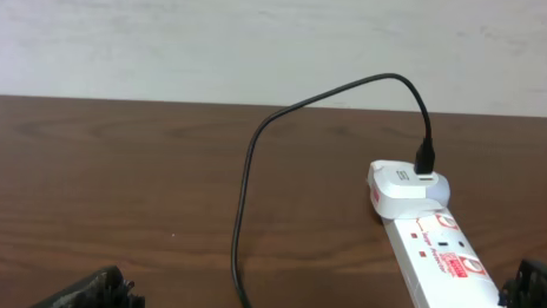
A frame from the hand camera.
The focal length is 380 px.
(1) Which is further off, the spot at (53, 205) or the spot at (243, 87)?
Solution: the spot at (243, 87)
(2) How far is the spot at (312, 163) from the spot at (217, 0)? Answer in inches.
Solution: about 10.7 in
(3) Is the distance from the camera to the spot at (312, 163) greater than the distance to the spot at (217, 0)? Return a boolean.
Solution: false
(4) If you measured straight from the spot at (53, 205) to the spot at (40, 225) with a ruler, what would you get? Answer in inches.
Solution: about 1.1 in
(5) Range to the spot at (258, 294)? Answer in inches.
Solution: about 11.7 in
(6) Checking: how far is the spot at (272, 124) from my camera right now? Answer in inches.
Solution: about 21.9 in
